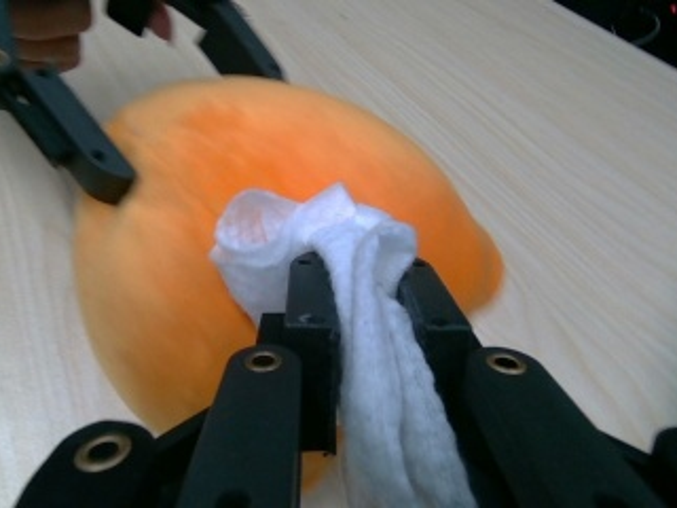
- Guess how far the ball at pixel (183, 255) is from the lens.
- 10.6cm
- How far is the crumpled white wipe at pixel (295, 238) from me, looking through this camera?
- 10.0cm
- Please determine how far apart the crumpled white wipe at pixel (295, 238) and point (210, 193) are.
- 3.0cm
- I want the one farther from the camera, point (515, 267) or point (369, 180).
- point (515, 267)
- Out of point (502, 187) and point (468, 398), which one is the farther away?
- point (502, 187)
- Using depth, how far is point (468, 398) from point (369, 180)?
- 6.5cm
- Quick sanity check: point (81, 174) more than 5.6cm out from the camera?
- yes
